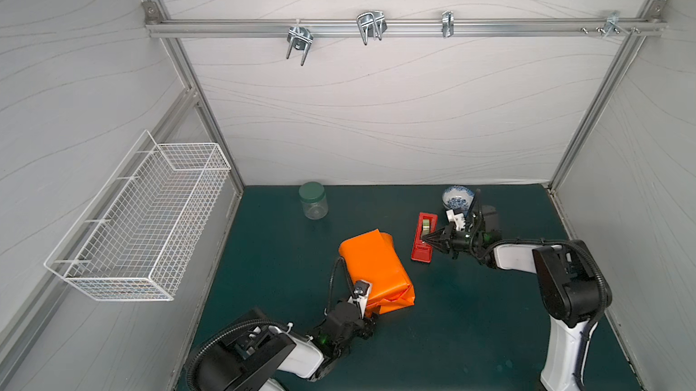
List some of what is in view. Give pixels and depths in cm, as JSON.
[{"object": "aluminium cross rail", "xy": [154, 27], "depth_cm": 78.7}, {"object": "right metal bracket", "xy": [612, 24], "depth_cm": 78.6}, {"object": "green lid glass jar", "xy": [312, 194], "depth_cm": 107.7}, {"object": "white wire basket", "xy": [146, 235], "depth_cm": 70.5}]
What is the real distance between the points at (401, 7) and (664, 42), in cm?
65.0
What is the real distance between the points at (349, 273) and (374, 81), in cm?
56.0
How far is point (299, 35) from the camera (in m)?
0.805
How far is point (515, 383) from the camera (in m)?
0.800
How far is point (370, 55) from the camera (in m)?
0.900
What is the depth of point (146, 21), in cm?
78.7
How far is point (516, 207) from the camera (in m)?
1.192
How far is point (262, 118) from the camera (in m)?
1.048
